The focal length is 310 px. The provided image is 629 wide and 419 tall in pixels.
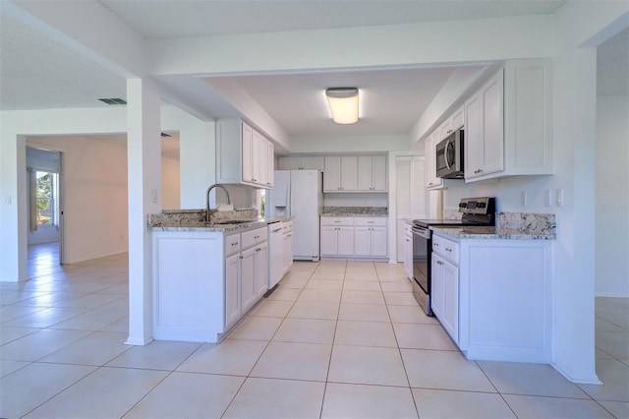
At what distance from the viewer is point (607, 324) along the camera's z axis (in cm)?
276

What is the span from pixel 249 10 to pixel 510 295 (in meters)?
2.62

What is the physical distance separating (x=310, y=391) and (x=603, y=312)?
3120 millimetres

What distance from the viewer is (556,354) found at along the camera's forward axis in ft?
6.76

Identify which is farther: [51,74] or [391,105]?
[391,105]

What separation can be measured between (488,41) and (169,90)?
102 inches

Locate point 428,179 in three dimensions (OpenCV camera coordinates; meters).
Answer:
(1.62, -0.43, 4.43)

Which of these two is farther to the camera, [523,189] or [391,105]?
[391,105]

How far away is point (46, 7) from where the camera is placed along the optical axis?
5.61ft

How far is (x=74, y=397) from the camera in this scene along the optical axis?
1729 millimetres

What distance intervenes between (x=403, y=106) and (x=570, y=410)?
3.43 m

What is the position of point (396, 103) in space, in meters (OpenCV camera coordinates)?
(1.04, -1.34, 3.96)

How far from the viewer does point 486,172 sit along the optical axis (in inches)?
99.6

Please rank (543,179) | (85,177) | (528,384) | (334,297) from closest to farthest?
(528,384)
(543,179)
(334,297)
(85,177)

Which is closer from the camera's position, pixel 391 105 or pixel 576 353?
pixel 576 353

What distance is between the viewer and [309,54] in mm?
2352

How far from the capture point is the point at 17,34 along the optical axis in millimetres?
2277

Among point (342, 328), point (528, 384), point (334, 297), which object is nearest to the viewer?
point (528, 384)

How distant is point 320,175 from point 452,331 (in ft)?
14.0

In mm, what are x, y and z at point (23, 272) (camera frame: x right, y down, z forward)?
(-4116, 895, 4398)

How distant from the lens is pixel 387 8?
6.74 feet

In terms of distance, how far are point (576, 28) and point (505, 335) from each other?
6.61 ft

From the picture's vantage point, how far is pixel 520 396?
174 centimetres
